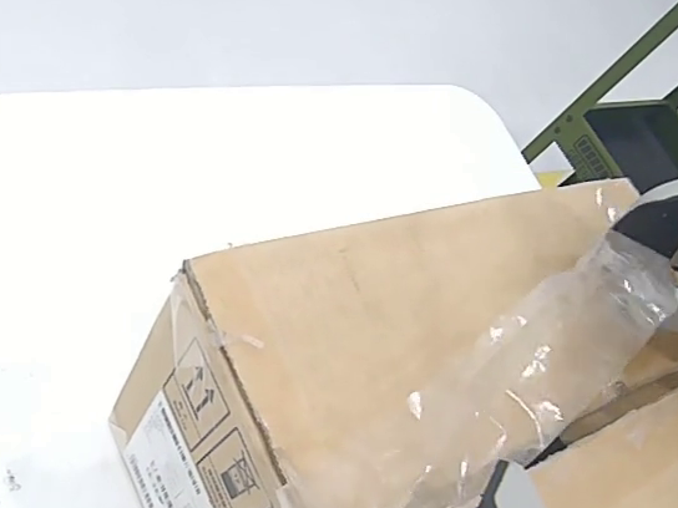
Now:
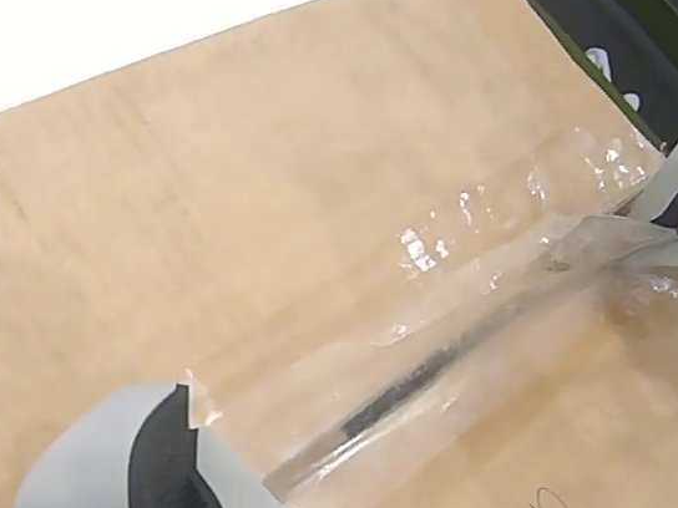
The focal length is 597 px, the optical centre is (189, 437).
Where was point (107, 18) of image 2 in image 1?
[327, 157]
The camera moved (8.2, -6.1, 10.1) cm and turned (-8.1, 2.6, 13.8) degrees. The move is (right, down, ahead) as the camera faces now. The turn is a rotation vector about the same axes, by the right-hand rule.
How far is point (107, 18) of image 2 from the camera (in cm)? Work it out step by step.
Same point in image 1: (327, 157)
Lens distortion: too large to triangulate
Depth by eye ~ 38.4 cm
